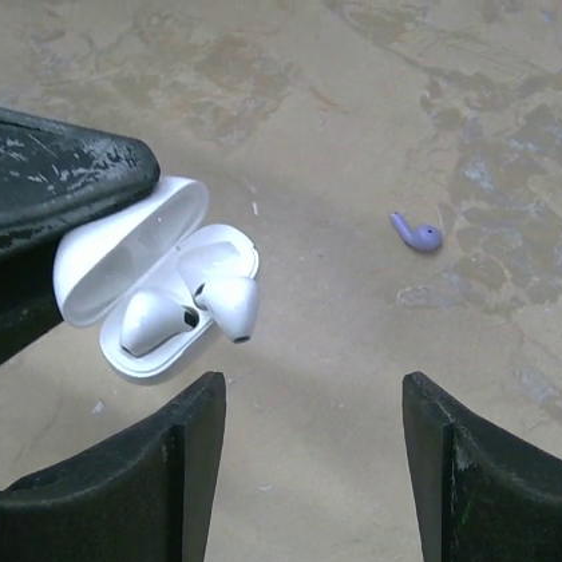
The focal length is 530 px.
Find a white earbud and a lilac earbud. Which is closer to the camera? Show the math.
White earbud: pixel (155, 317), depth ≈ 12.6 cm
Lilac earbud: pixel (426, 240), depth ≈ 30.2 cm
Comparison: 12.6 < 30.2
Answer: white earbud
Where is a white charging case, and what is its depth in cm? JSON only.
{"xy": [153, 241], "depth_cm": 13.0}
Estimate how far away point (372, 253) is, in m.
0.313
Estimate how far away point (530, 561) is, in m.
0.060
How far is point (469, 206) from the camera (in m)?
0.317
